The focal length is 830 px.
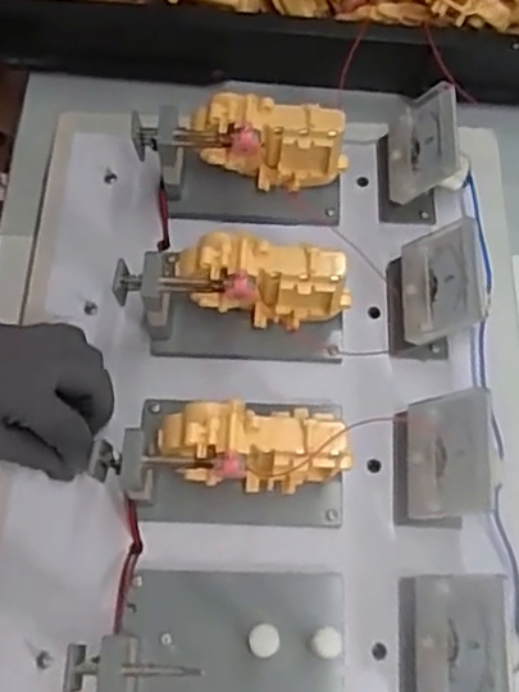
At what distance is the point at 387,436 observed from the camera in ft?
1.670

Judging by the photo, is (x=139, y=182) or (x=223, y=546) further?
(x=139, y=182)

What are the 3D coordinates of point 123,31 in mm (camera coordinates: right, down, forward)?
(-103, -237, 601)

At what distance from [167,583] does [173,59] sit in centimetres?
40.0

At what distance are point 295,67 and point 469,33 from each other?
0.145m

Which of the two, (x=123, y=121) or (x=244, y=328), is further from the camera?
(x=123, y=121)

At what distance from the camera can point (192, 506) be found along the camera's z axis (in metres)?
0.494

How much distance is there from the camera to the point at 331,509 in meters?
0.495

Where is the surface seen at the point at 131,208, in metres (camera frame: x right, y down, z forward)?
(-0.087, -0.095, 0.560)

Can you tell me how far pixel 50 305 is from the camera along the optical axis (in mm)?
539

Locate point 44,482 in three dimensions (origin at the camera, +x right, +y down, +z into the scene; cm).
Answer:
(-12.5, 7.7, 50.2)

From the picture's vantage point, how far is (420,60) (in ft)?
2.128

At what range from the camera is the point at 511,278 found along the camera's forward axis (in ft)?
2.038

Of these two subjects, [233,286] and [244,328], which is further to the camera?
[244,328]

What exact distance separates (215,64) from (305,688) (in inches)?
18.04

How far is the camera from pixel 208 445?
0.436 meters

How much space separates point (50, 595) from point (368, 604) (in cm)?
17.7

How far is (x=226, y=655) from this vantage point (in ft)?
1.536

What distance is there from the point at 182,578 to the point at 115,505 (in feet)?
0.185

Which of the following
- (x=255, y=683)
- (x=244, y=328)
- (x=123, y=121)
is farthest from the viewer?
(x=123, y=121)

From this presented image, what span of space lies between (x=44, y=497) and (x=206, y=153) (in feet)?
0.750

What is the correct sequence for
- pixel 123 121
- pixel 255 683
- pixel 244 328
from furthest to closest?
pixel 123 121, pixel 244 328, pixel 255 683

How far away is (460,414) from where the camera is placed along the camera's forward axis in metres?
0.461
